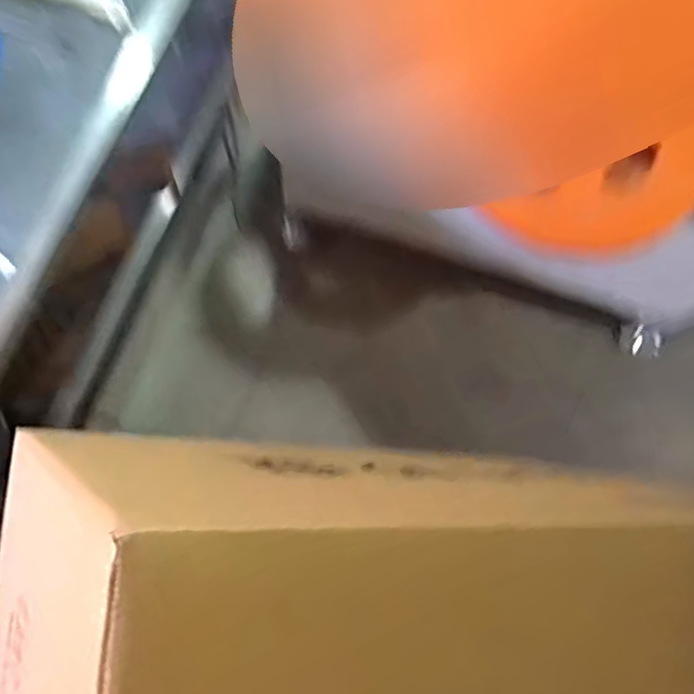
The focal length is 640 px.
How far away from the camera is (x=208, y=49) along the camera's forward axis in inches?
44.11

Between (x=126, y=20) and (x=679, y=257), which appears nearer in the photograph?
(x=126, y=20)

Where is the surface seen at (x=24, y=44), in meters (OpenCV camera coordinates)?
(-0.406, -0.380, 0.788)

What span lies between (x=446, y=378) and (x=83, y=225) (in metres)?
0.696

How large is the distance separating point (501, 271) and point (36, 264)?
752 millimetres

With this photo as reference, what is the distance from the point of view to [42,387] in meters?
1.055

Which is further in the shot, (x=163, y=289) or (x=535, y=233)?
(x=163, y=289)

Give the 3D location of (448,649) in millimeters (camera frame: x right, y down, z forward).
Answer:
(42, 128, 273)

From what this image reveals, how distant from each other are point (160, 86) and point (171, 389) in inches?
20.92

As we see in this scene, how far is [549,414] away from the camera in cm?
114.6

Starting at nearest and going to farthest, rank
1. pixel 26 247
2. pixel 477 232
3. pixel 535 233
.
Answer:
1. pixel 26 247
2. pixel 535 233
3. pixel 477 232

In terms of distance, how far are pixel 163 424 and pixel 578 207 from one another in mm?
725

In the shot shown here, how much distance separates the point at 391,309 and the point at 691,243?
0.515 metres

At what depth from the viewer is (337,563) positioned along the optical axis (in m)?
0.236

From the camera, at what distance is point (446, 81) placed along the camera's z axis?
42.83 inches

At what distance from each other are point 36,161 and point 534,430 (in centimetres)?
89.9

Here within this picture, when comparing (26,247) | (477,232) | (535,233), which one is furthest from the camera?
(477,232)

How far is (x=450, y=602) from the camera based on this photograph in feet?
0.890

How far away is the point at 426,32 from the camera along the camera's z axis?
1.082m

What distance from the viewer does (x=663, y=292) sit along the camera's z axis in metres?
1.274

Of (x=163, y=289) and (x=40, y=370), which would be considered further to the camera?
(x=163, y=289)

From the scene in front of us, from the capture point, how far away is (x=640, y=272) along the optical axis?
1.261m

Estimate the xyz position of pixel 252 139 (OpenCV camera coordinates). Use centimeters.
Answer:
(-18.1, -39.3, 121.7)
